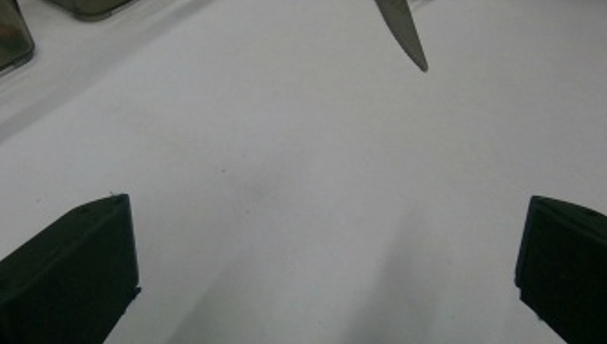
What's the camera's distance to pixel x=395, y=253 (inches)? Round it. 6 in or so.
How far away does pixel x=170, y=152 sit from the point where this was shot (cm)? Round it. About 15 cm.
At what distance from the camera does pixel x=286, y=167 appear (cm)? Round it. Pixel x=286, y=167 sits about 16 cm away.
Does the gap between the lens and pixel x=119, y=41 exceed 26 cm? No.
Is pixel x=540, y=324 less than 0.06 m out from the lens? No.
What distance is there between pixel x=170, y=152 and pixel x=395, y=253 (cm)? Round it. They're about 9 cm apart.
